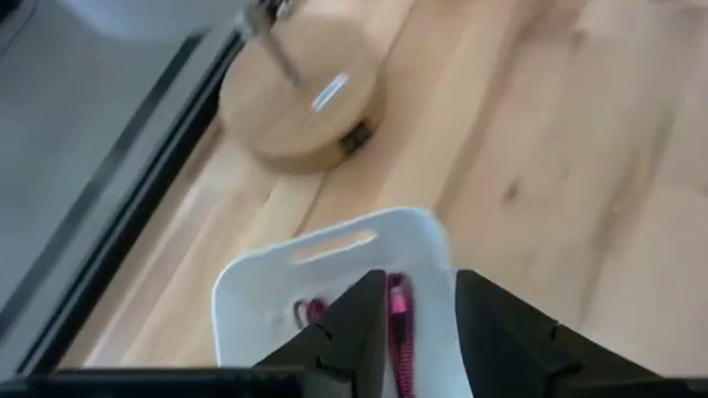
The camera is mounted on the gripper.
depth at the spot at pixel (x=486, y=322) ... 0.079 m
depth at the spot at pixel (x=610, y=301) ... 0.260 m
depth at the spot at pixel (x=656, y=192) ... 0.275 m
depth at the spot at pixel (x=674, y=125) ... 0.288 m
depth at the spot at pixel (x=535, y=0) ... 0.357 m
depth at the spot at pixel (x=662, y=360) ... 0.241 m
